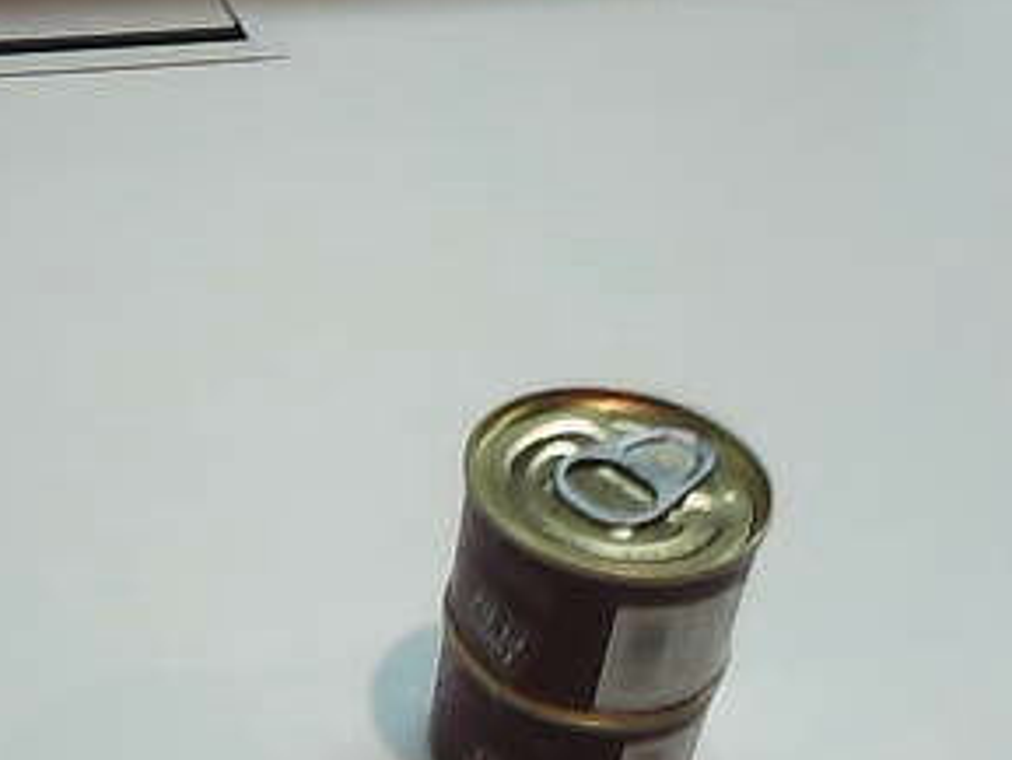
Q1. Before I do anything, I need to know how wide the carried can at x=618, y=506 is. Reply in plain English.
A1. To grasp the carried can at x=618, y=506, the gripper must open about 4.9 centimetres.

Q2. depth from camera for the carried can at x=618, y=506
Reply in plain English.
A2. The distance between the lens and the carried can at x=618, y=506 is 27.4 centimetres.

